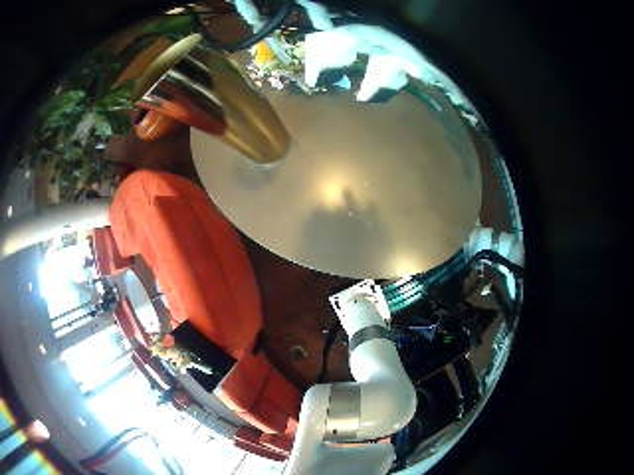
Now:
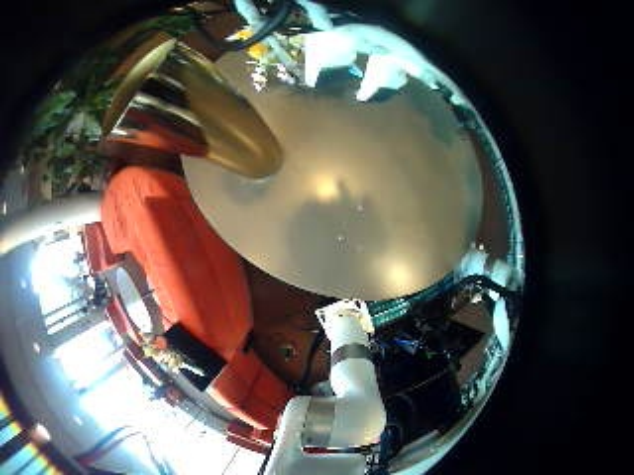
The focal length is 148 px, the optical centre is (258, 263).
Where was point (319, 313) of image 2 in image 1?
[334, 299]
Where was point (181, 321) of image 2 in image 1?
[189, 319]
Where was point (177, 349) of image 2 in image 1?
[185, 347]
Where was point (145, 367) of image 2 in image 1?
[153, 371]
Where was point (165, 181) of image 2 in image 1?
[174, 182]
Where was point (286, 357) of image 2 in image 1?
[296, 359]
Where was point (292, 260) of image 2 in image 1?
[304, 242]
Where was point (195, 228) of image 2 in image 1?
[204, 227]
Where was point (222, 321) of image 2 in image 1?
[232, 320]
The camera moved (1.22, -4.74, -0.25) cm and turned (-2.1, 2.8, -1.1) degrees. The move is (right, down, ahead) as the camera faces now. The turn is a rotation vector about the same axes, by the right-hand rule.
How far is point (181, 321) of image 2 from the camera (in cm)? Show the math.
Same point in image 1: (189, 319)
Lens distortion: too large to triangulate
Estimated depth ≈ 76.1 cm
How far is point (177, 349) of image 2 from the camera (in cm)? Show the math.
Same point in image 1: (185, 347)
Lens distortion: too large to triangulate
Estimated depth ≈ 64.7 cm
